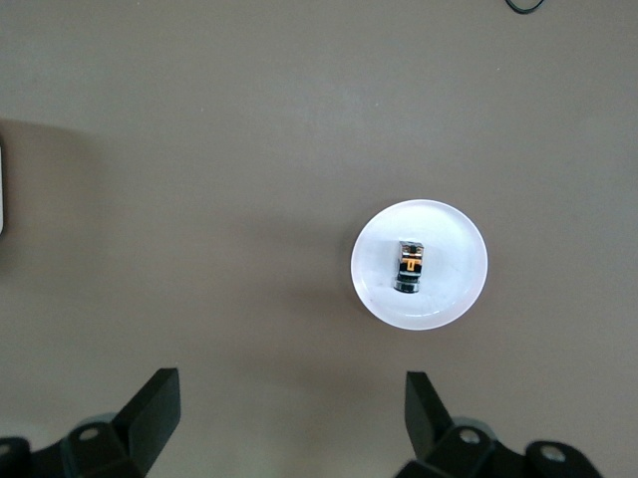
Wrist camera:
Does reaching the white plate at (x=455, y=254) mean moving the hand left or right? Right.
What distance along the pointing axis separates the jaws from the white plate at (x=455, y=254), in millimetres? 373 mm.
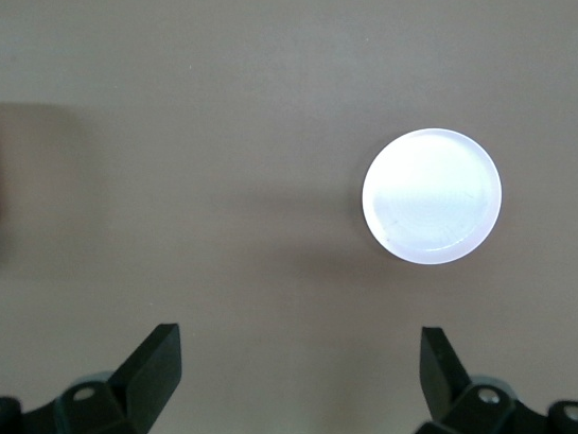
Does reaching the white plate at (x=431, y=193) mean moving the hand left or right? Right.
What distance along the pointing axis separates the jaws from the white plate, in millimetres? 401 mm.
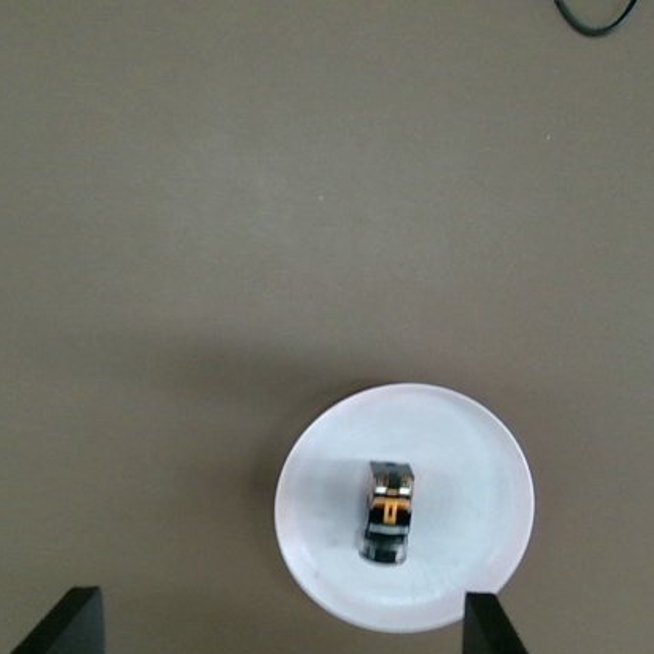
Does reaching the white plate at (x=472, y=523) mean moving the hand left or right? Right.
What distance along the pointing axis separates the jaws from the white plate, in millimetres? 283 mm.
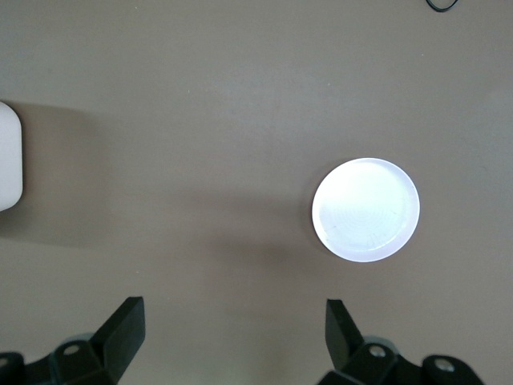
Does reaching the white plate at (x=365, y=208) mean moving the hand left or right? Right.
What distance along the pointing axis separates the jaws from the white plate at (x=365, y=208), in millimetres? 387 mm.
